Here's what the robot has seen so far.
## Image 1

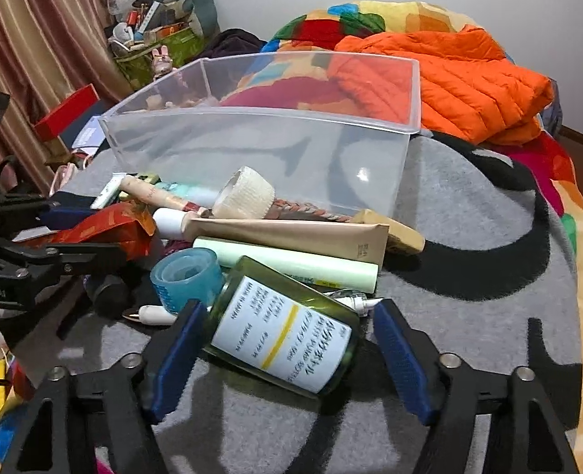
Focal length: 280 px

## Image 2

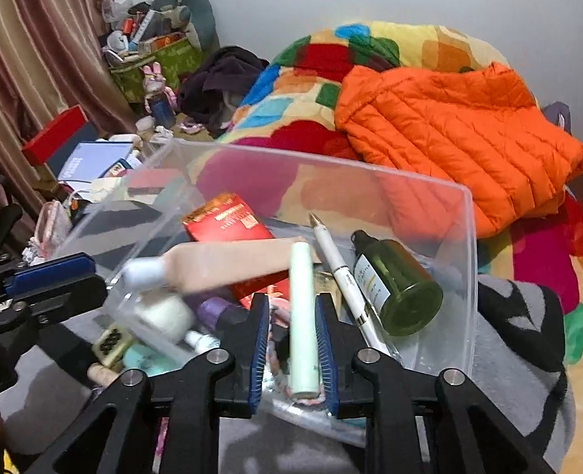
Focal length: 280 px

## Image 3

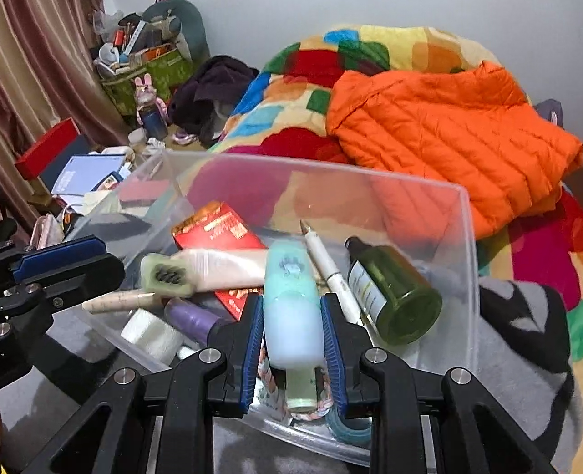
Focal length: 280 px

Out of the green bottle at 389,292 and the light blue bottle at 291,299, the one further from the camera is the green bottle.
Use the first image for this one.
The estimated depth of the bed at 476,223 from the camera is 16.6 cm.
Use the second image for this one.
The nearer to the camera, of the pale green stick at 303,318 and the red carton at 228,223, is the pale green stick.
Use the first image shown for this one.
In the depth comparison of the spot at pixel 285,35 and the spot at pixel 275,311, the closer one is the spot at pixel 275,311.
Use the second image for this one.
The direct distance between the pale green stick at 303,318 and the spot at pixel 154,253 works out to 16.6 cm.
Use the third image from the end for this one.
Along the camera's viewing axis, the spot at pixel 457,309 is 13.1 cm out.
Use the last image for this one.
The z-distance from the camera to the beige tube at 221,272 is 20.0 cm.
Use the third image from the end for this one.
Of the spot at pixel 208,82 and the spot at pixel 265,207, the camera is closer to the spot at pixel 265,207.
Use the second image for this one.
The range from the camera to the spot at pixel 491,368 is 13.8 cm.
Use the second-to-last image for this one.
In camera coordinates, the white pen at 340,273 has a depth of 18.7 cm.
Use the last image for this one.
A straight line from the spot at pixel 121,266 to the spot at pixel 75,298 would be 3.0 cm long.
